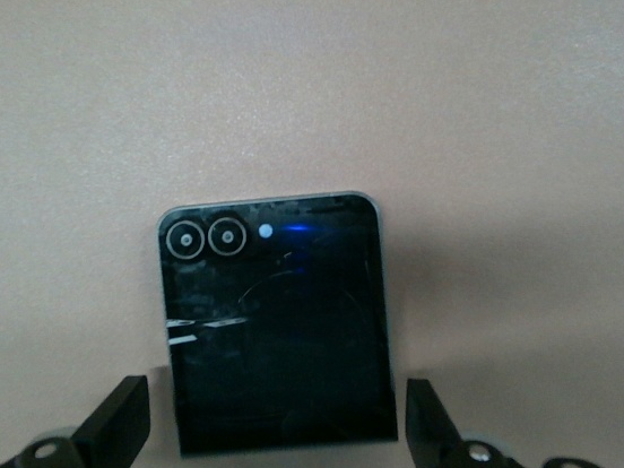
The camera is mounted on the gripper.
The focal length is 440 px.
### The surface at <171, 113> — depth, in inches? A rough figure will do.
6 inches

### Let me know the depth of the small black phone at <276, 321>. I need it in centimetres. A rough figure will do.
14 centimetres

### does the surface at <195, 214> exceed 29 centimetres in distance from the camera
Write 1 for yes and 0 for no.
0

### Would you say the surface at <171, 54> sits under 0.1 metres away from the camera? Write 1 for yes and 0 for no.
0

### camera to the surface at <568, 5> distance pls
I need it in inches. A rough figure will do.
6 inches

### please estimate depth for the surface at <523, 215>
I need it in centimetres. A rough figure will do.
15 centimetres

